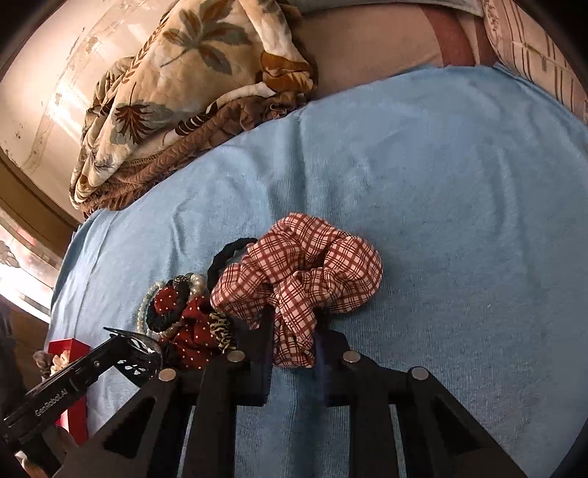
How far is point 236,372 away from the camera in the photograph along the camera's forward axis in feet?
0.233

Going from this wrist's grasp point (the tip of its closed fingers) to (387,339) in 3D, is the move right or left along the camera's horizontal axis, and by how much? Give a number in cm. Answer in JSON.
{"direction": "right", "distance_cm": 5.1}

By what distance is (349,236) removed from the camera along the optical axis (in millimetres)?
117

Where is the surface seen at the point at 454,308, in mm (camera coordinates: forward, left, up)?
(97, -89, -30)

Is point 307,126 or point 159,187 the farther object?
point 159,187

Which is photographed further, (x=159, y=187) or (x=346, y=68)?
(x=159, y=187)

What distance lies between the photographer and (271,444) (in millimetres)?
97

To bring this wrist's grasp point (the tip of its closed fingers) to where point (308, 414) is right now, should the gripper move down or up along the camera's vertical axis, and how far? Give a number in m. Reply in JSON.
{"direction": "down", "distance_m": 0.052}

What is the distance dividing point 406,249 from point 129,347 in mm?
217

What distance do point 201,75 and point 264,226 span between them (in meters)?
0.276

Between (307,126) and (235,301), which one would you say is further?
(307,126)

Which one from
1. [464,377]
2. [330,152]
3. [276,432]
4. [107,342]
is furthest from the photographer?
[330,152]

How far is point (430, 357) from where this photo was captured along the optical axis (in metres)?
0.091

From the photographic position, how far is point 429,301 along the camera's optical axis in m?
0.105

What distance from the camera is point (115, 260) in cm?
30.4

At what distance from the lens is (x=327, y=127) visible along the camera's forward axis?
227 millimetres

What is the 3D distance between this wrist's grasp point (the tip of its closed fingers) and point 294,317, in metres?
0.032

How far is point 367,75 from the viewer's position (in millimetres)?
269

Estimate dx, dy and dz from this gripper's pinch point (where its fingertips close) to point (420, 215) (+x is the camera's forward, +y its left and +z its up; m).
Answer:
(0.002, -0.086, 0.062)

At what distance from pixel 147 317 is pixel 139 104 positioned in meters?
0.334

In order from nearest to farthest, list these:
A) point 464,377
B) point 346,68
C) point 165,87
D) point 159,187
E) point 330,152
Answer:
point 464,377, point 330,152, point 165,87, point 346,68, point 159,187

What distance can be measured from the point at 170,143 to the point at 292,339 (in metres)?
0.393

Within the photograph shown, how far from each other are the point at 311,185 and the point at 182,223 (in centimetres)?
16.1

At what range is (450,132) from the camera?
15.0 centimetres

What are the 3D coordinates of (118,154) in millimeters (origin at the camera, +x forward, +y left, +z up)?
(305, 327, 189)

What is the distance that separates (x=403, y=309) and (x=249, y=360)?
85 millimetres

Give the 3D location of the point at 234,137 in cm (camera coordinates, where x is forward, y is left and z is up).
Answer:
(32.8, 9.1, 19.1)
